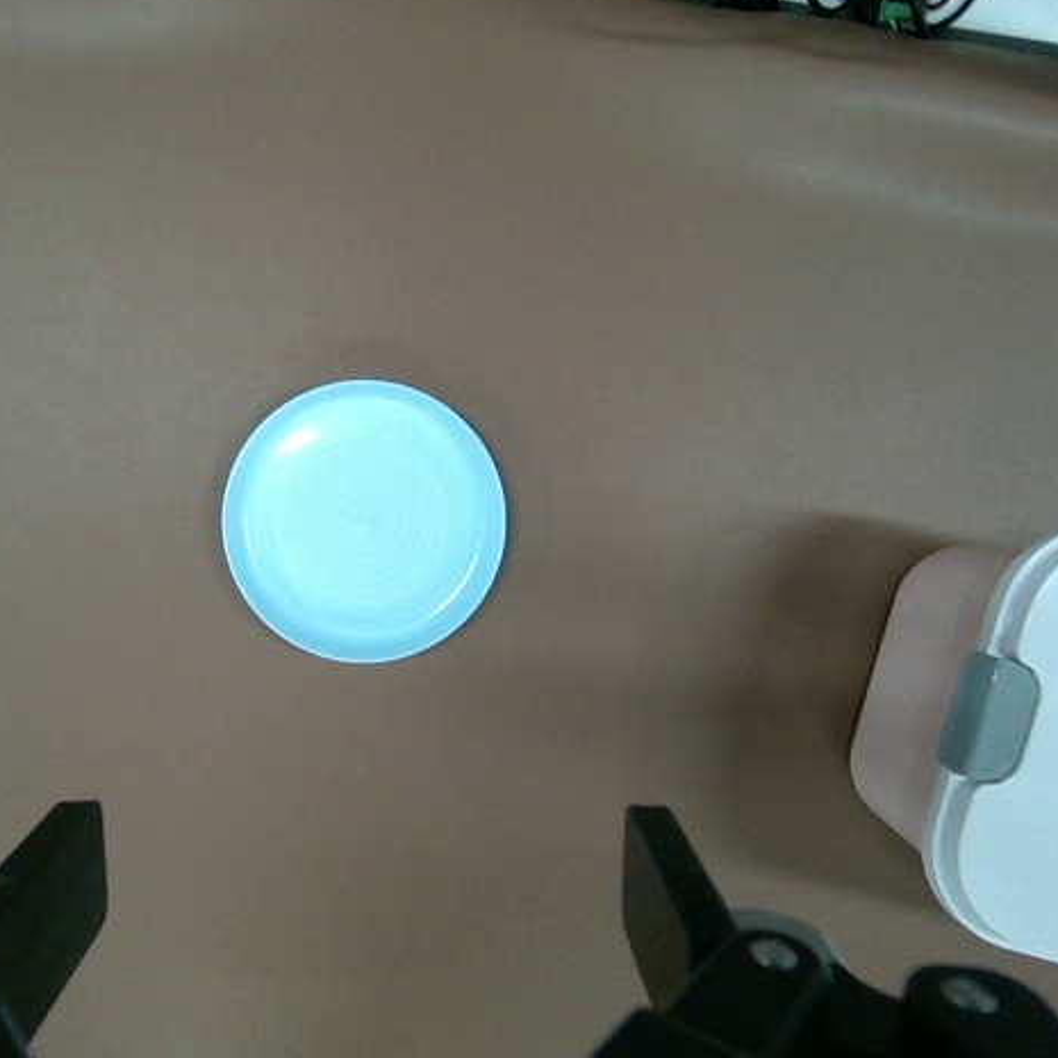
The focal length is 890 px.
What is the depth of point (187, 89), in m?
0.58
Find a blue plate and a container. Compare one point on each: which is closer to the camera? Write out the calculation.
Blue plate: at (362, 494), depth ≈ 58.9 cm
Container: at (995, 749), depth ≈ 45.6 cm
Compare the depths: 45.6 < 58.9
Closer: container
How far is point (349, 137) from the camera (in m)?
0.58
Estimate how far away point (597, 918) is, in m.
0.62
